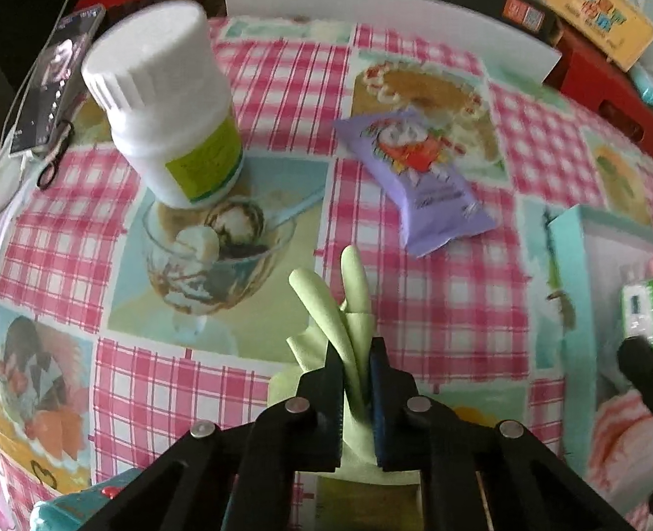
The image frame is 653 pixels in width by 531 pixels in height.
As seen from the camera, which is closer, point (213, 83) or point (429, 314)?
point (213, 83)

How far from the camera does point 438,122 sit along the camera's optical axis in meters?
0.19

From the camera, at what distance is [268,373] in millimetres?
133

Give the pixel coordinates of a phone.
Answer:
[57, 73]

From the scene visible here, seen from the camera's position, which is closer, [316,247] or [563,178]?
[316,247]

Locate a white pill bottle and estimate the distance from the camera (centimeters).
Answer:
[171, 97], 8.5 centimeters

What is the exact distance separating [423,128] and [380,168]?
44mm

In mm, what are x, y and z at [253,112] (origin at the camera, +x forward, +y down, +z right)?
(180, -102, -51)

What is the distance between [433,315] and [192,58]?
0.508 ft

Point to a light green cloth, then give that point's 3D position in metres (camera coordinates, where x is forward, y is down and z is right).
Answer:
(347, 315), at (0.113, 0.019, 0.008)

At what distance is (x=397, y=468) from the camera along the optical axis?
0.202 feet

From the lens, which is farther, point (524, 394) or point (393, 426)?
point (524, 394)

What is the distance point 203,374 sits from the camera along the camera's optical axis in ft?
0.43

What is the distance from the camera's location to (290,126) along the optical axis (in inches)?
7.00

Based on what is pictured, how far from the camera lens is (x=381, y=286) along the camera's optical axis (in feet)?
0.49

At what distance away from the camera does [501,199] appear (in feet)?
0.56

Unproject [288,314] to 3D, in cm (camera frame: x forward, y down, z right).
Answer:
(14.3, 2.3, -1.8)

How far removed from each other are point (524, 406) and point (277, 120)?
0.23 m

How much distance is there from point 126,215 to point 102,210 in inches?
0.89

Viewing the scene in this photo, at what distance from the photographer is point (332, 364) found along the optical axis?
9.8 centimetres
